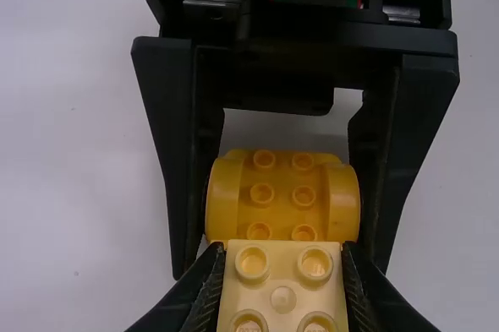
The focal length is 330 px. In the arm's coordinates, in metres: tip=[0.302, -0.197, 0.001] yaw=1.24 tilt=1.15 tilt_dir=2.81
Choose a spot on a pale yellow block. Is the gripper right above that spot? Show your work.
Pale yellow block: at (283, 301)
Going straight down, the gripper lands at: (279, 261)
Offset right in the picture ≈ 0.002 m
Offset up in the picture ≈ -0.011 m
Picture right, in the arm's axes = (cos(yaw), sin(yaw)) = (cos(1.24), sin(1.24)) = (0.325, 0.946)
Picture up, in the arm's axes = (-sin(yaw), cos(yaw)) = (-0.946, 0.325)
Move = offset right × picture right + offset up × picture up = 0.002 × (0.325, 0.946) + (-0.011) × (-0.946, 0.325) = (0.011, -0.002) m
Target = tip + move = (0.302, -0.197) + (0.011, -0.002) = (0.313, -0.199) m
Distance to move = √(0.011² + (-0.002)²) = 0.011 m
Lined up (within 0.02 m)? 0.011 < 0.02, so yes
